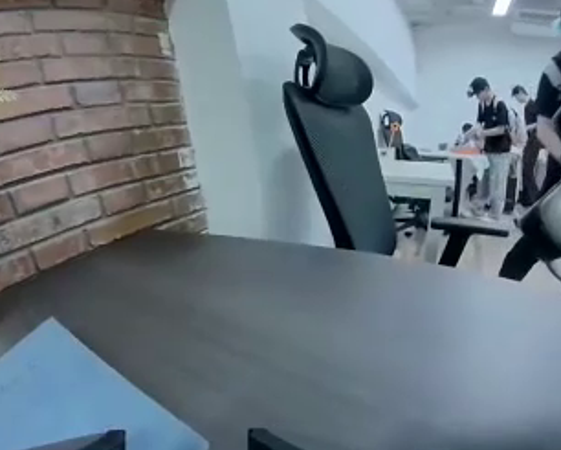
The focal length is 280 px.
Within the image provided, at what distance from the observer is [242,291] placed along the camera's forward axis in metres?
0.29

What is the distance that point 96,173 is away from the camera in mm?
500

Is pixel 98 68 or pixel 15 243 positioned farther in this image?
pixel 98 68

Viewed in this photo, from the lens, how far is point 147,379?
16.2cm

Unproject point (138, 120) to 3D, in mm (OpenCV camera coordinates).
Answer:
(-307, -260, 591)

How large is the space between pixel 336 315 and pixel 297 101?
407 mm

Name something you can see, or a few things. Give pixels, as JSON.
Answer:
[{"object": "notebook", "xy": [52, 401]}]

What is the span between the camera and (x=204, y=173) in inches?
29.62

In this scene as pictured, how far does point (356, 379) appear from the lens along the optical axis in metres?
0.17

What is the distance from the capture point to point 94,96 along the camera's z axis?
494 millimetres

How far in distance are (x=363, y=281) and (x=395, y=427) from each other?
0.18 m

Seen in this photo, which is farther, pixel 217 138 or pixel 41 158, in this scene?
pixel 217 138

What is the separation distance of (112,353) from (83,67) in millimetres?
591

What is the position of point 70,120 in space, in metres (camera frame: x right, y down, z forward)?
(-0.387, -0.236, 0.449)

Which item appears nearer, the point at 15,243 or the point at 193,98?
the point at 15,243

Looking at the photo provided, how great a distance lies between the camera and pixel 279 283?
1.013 ft

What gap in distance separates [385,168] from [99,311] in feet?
4.17

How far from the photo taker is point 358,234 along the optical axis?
1.994ft
